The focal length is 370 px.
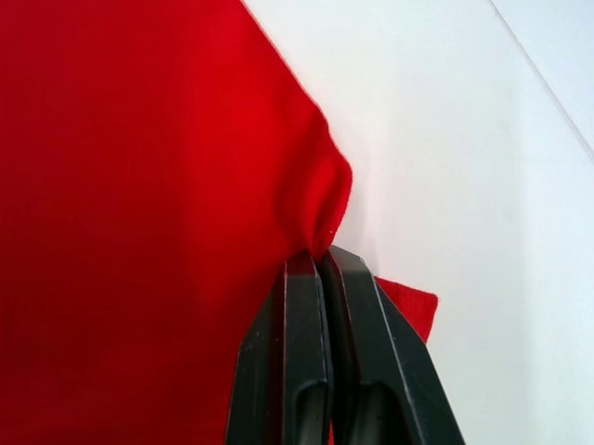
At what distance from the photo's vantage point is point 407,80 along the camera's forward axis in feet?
0.489

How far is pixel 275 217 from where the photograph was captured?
0.328 ft

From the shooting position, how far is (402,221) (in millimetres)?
127

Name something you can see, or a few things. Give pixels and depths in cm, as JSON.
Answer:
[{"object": "red fabric", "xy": [320, 209], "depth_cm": 10.0}]

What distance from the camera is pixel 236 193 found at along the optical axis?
101 millimetres

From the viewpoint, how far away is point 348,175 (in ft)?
0.377

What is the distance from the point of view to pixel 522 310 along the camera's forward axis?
0.449ft

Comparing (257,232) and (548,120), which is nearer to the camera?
(257,232)

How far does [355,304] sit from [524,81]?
0.561 ft

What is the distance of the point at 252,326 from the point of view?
0.223 feet

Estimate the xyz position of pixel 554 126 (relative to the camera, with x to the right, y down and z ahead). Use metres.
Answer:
(0.125, -0.046, 0.174)

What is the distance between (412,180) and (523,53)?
109 millimetres

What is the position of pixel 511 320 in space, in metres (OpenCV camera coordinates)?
(0.079, 0.037, 0.134)

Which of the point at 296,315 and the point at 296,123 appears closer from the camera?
the point at 296,315

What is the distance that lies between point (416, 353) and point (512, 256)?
0.346 feet

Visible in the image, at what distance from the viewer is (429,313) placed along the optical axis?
12.1 centimetres

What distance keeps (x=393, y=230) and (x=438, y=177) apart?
1.34 inches

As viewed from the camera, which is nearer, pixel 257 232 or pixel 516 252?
pixel 257 232
